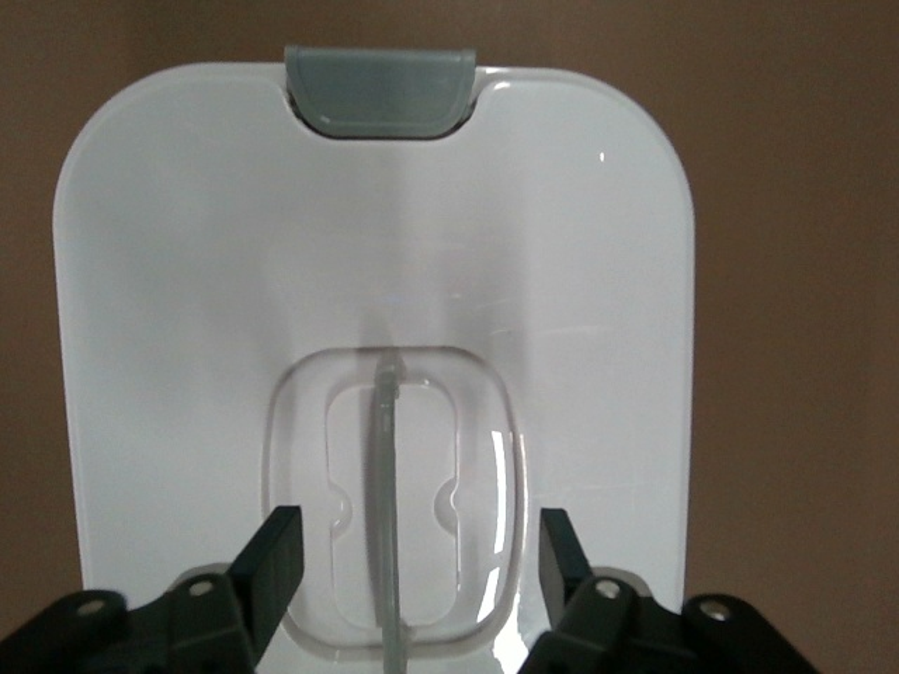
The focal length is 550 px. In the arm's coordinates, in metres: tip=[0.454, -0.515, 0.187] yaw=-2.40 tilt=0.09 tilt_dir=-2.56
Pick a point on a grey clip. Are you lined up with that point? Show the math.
Grey clip: pixel (351, 91)
Going straight down, the gripper lands at: (417, 494)
Gap right in the picture: about -0.018 m
Gap up in the picture: about 0.146 m
Picture right, in the arm's axes = (cos(yaw), sin(yaw)) = (cos(-2.40), sin(-2.40)) = (-0.737, -0.675)
Picture up, in the arm's axes = (-sin(yaw), cos(yaw)) = (0.675, -0.737)
Move = gap right * picture right + gap up * picture up = -0.018 * (-0.737, -0.675) + 0.146 * (0.675, -0.737) = (0.112, -0.095) m
Target = tip + move = (0.454, -0.515) + (0.112, -0.095) = (0.566, -0.610) m
Distance to move = sqrt(0.112^2 + (-0.095)^2) = 0.147 m
Lined up (within 0.02 m)? 0.147 >= 0.02, so no
